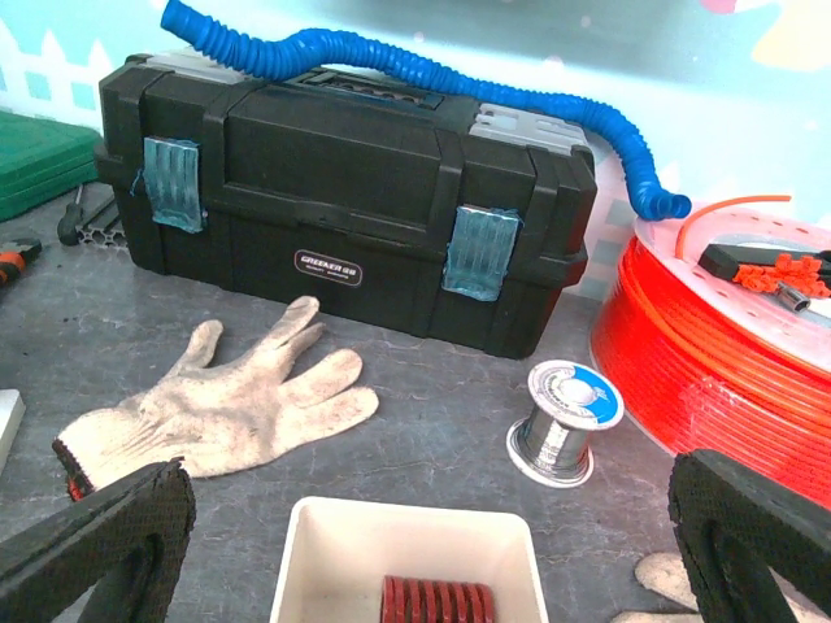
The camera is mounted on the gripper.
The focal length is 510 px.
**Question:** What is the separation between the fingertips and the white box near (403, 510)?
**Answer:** 0.143 m

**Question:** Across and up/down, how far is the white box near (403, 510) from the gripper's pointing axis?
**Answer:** left by 0.007 m, down by 0.110 m

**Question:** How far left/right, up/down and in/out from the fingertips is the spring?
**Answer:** right by 0.009 m, down by 0.156 m, forward by 0.078 m

